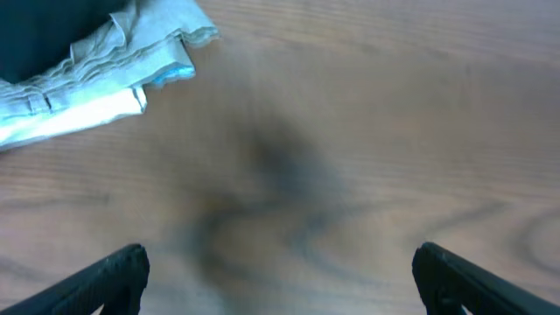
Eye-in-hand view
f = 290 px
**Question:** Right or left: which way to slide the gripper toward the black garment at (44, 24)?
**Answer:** left

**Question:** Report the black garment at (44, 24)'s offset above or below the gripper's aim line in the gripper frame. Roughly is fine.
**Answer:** up: 7 centimetres

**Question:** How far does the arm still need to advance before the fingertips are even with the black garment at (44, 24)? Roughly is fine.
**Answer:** 18 centimetres

